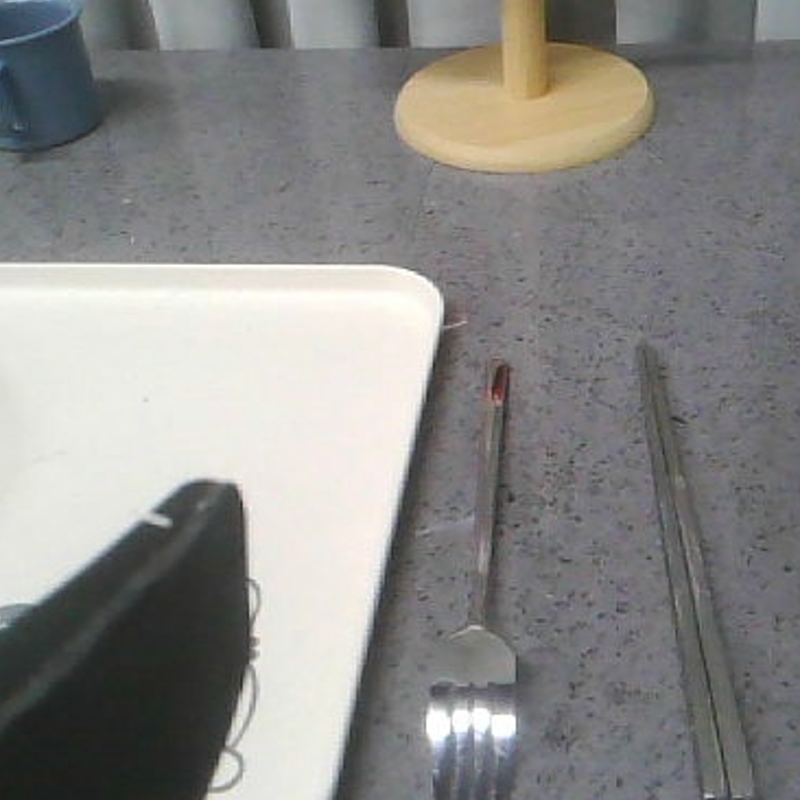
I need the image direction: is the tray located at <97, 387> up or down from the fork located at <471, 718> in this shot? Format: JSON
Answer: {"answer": "up"}
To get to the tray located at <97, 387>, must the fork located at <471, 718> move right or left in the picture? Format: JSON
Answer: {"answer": "left"}
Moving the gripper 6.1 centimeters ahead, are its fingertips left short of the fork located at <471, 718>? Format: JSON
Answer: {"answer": true}
